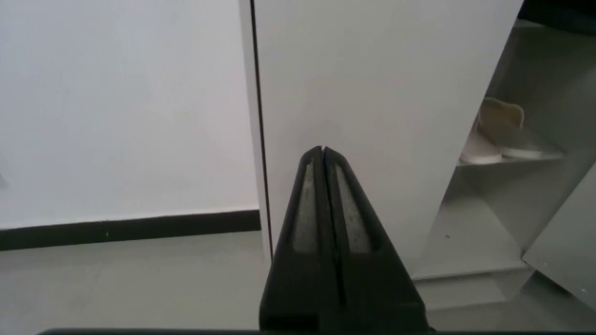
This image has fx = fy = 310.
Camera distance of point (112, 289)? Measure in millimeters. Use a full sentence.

The picture puts point (112, 289) at a depth of 698 millimeters.

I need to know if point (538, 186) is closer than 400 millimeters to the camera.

no

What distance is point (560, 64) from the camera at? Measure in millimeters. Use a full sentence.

The distance between the lens and point (560, 64) is 516 millimeters.

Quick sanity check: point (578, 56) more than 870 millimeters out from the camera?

no

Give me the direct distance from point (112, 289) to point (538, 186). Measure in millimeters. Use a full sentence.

The distance of point (112, 289) from point (538, 186) is about 917 millimeters.

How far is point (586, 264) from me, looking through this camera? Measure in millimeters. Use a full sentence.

The distance between the camera and point (586, 264) comes out to 509 millimeters.

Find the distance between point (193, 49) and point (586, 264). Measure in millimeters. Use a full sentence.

A straight line from point (193, 49) to point (586, 264) would be 759 millimeters long.

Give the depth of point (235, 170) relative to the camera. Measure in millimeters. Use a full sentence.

Measured from the camera, point (235, 170) is 706 millimeters away.

